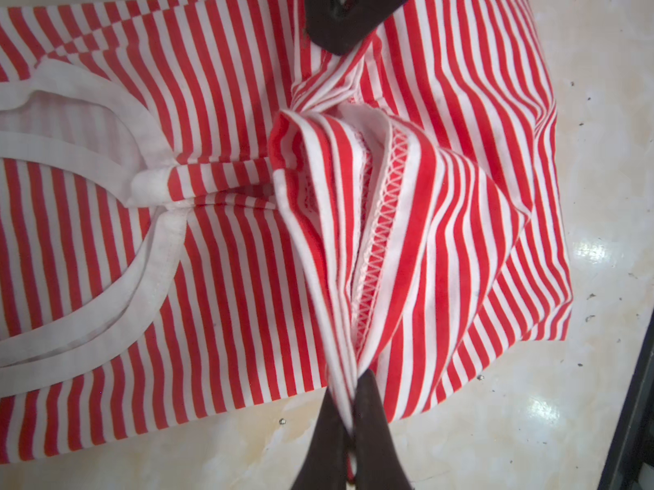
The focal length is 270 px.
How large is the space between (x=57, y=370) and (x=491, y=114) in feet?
0.817

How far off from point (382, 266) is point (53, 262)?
6.20 inches

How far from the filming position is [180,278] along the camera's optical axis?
0.147 meters

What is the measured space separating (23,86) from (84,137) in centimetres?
3.0

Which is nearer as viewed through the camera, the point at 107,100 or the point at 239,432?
the point at 107,100

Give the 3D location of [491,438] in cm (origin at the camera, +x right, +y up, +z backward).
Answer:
(10.8, -11.9, -17.6)

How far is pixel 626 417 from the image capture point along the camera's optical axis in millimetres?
186

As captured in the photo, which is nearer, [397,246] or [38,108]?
[397,246]

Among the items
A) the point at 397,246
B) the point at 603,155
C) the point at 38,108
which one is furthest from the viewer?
the point at 603,155

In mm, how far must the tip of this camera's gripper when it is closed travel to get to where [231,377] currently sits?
82

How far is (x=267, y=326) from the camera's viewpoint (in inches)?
5.98

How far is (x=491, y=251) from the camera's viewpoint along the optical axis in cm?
13.5

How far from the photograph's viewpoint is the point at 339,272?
0.085 m

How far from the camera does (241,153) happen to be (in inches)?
5.66

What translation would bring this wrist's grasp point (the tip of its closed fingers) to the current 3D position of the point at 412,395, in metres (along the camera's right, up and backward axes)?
(0.034, -0.016, -0.030)

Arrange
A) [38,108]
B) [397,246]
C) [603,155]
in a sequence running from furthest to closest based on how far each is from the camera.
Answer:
[603,155], [38,108], [397,246]

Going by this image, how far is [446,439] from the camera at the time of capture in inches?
6.79

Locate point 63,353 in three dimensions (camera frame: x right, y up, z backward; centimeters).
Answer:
(-12.7, -4.9, -14.3)

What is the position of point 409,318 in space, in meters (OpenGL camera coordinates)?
(0.037, -0.030, -0.120)

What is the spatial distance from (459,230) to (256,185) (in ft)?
0.342

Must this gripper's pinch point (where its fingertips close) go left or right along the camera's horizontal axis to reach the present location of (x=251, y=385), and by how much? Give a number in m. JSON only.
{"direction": "left", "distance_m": 0.046}

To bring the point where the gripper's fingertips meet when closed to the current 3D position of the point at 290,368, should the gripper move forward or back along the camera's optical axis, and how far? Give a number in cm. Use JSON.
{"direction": "forward", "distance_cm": 6.0}

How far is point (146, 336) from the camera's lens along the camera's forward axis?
147mm

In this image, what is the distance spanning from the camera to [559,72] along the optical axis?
0.559 feet

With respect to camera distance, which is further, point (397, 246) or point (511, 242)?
point (511, 242)

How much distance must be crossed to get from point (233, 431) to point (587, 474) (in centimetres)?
24.4

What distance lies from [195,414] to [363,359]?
0.116 metres
